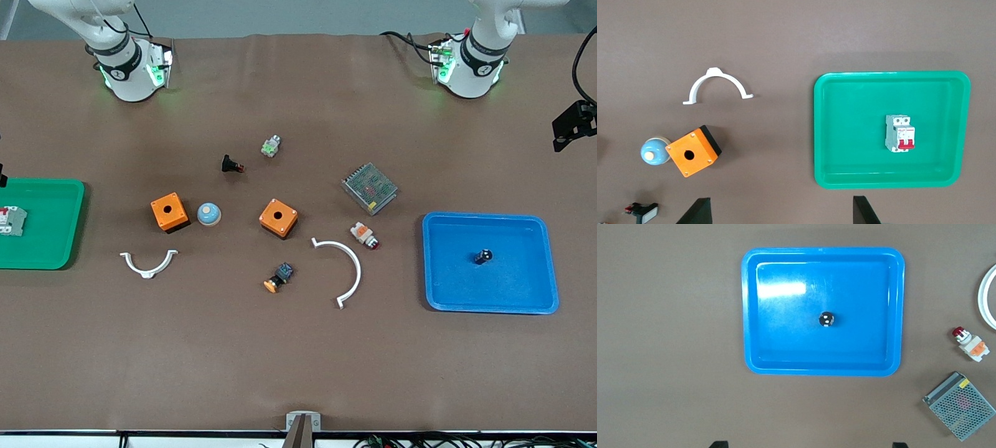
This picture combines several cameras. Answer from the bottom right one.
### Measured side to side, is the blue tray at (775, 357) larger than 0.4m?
no

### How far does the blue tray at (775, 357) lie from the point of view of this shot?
approx. 0.622m

